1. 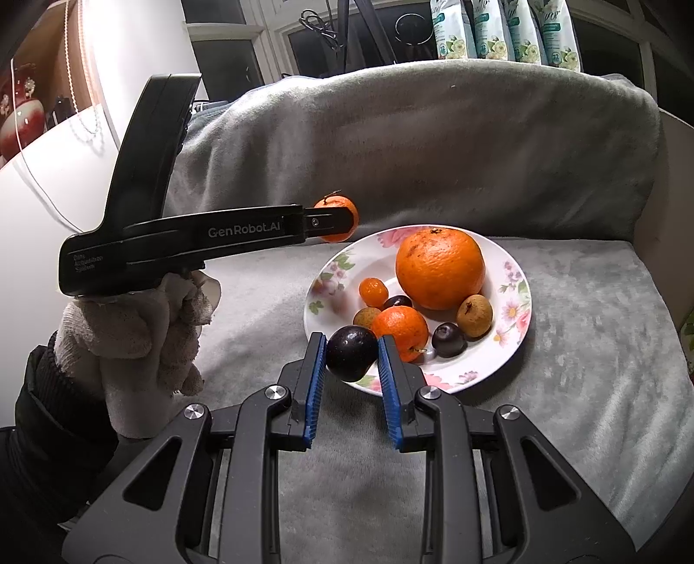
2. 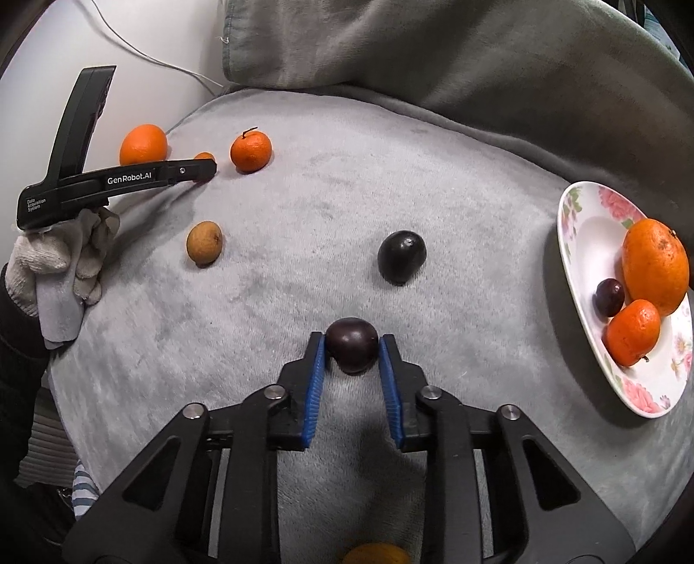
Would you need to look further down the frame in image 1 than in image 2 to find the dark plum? yes
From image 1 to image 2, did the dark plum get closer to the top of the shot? yes
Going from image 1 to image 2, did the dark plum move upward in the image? yes
